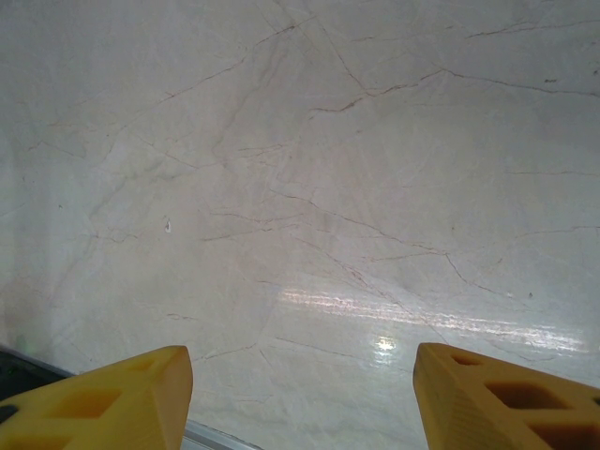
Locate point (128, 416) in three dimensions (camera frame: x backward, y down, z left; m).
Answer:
(-0.062, 0.032, 0.028)

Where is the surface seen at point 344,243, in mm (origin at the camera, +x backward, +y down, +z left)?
(-206, 10, -27)

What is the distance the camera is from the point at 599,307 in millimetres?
155

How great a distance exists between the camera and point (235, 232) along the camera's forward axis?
24.2cm

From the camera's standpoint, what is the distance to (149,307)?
0.983 feet

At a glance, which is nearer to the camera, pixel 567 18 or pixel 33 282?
pixel 567 18

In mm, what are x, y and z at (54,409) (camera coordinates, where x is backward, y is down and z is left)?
(-64, 32, 42)

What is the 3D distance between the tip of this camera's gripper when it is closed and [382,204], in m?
0.118

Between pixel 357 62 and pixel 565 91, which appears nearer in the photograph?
pixel 565 91

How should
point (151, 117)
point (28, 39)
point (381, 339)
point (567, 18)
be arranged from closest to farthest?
point (567, 18) → point (381, 339) → point (151, 117) → point (28, 39)

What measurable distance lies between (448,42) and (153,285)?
0.846ft

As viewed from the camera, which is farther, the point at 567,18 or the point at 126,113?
the point at 126,113

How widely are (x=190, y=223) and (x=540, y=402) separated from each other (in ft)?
0.749

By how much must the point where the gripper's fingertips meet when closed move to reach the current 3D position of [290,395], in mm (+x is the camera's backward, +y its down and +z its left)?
(-154, 78, 5)

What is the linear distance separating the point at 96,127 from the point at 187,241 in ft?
0.399

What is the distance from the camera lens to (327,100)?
0.195m

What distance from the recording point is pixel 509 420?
57 mm

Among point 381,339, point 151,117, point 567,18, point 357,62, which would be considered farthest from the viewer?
point 151,117

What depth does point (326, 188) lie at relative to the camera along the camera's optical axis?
0.205 meters

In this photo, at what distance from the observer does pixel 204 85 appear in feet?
0.759

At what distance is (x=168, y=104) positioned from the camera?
0.248m

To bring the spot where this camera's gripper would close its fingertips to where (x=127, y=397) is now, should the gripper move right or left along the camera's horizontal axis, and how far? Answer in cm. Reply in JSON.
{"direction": "left", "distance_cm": 3.2}

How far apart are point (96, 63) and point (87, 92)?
0.025 metres

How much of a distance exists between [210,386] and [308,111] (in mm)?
217

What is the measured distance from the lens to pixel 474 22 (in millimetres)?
157

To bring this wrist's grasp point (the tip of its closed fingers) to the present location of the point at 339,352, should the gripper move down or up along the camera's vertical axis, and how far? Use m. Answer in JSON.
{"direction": "down", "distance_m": 0.041}

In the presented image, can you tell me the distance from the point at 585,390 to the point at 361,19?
17.4 cm
